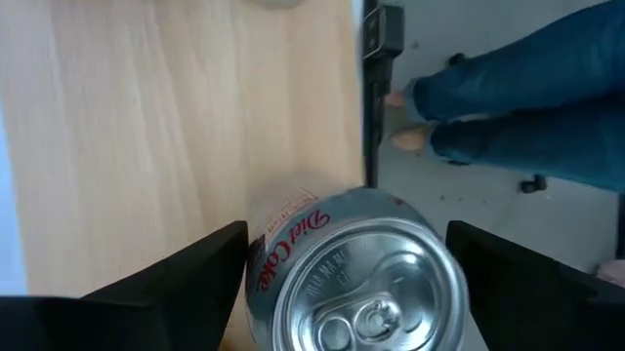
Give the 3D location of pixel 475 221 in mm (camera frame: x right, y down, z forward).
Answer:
(699, 189, 1374)

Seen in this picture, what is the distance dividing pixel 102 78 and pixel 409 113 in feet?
3.865

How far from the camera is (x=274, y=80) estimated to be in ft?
0.626

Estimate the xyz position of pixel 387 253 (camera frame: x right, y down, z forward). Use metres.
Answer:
(0.019, 0.020, 0.084)

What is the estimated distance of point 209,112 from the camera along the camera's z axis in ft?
0.601

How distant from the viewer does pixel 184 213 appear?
0.605 ft

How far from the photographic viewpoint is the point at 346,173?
8.11 inches

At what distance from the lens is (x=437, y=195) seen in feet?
4.344

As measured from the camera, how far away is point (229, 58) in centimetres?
18.4

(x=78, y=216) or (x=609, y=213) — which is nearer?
(x=78, y=216)

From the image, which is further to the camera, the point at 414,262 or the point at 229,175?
the point at 229,175

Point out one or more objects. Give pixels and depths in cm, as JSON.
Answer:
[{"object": "light wood shelf", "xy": [147, 128], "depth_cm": 17.6}, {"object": "black post", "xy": [376, 97], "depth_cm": 35.2}, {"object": "silver Diet Coke can", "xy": [352, 284], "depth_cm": 8.3}]

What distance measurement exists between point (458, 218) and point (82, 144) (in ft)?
4.634

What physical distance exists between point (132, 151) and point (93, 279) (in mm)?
74

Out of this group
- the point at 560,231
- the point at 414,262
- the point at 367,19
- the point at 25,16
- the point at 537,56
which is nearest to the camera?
the point at 414,262

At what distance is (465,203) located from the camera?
4.452 feet

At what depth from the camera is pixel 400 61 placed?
1.243 meters

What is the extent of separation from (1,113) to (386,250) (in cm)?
19.9
